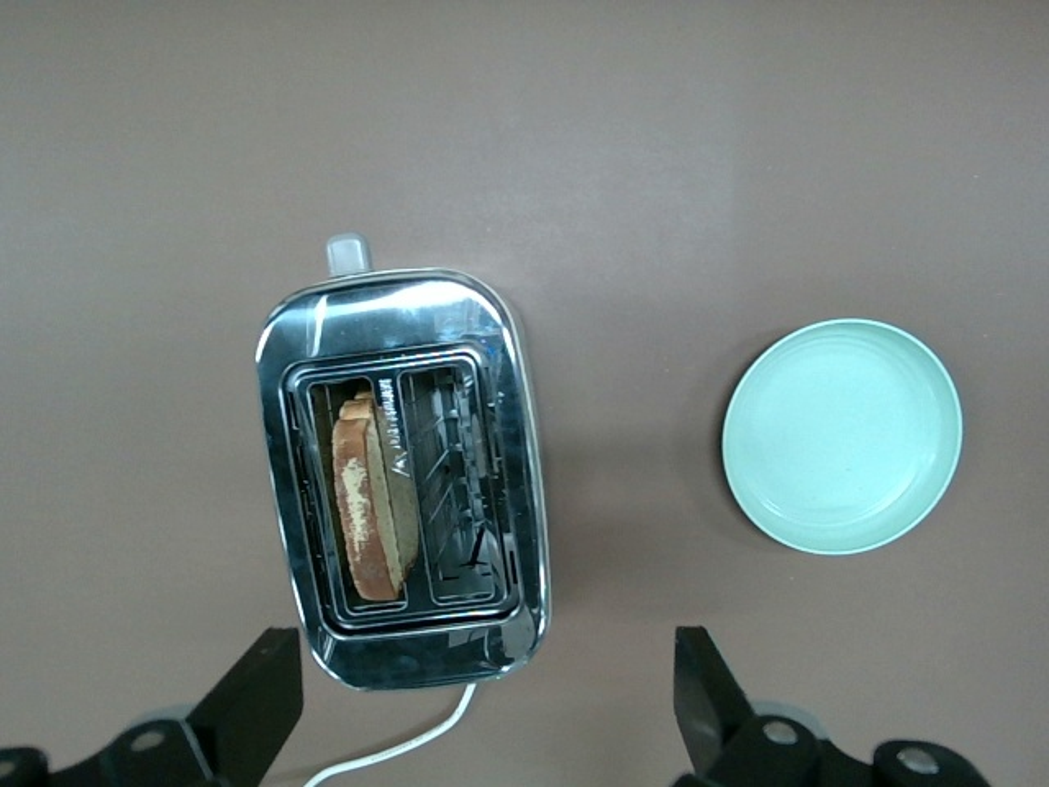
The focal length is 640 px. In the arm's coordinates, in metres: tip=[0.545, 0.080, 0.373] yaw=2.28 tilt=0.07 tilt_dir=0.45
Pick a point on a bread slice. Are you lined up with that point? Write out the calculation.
Bread slice: at (381, 541)
Going straight down, the gripper lands at: (518, 453)
Gap right in the picture ≈ -0.069 m
Gap up in the picture ≈ -0.033 m
Picture right, in the arm's axes = (cos(yaw), sin(yaw)) = (cos(2.28), sin(2.28)) = (-0.651, 0.759)
Picture up, in the arm's axes = (-sin(yaw), cos(yaw)) = (-0.759, -0.651)
Move = gap right · picture right + gap up · picture up = -0.069 · (-0.651, 0.759) + (-0.033) · (-0.759, -0.651) = (0.070, -0.031) m
Goal = tip + move = (0.545, 0.080) + (0.070, -0.031) = (0.615, 0.049) m
Distance to move = √(0.070² + (-0.031)²) = 0.077 m
Lined up (within 0.02 m)? 0.077 ≥ 0.02, so no
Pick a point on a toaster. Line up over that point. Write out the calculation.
Toaster: at (423, 343)
Going straight down, the gripper lands at: (518, 453)
Gap right in the picture ≈ -0.050 m
Gap up in the picture ≈ 0.064 m
Picture right, in the arm's axes = (cos(yaw), sin(yaw)) = (cos(2.28), sin(2.28)) = (-0.651, 0.759)
Picture up, in the arm's axes = (-sin(yaw), cos(yaw)) = (-0.759, -0.651)
Move = gap right · picture right + gap up · picture up = -0.050 · (-0.651, 0.759) + 0.064 · (-0.759, -0.651) = (-0.016, -0.080) m
Goal = tip + move = (0.545, 0.080) + (-0.016, -0.080) = (0.529, 0.000) m
Distance to move = √((-0.016)² + (-0.080)²) = 0.082 m
Lined up to begin with (within 0.02 m)? 0.082 ≥ 0.02, so no
